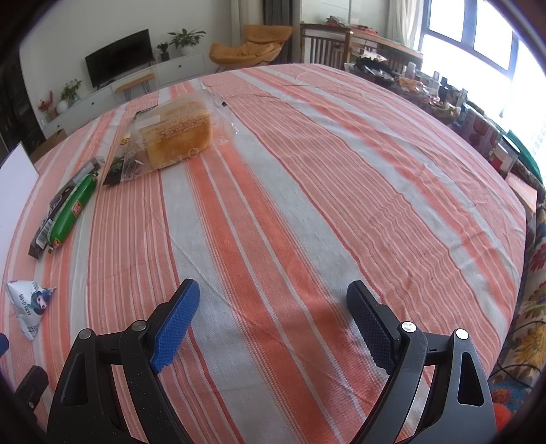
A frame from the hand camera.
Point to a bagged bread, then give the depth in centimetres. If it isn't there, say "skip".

(180,132), 16.5 centimeters

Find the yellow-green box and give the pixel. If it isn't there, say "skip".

skip

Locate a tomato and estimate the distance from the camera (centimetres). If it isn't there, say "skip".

skip

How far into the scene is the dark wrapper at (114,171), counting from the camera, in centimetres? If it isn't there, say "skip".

18.0

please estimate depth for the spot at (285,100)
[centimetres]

28.4

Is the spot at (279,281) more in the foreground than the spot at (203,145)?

yep

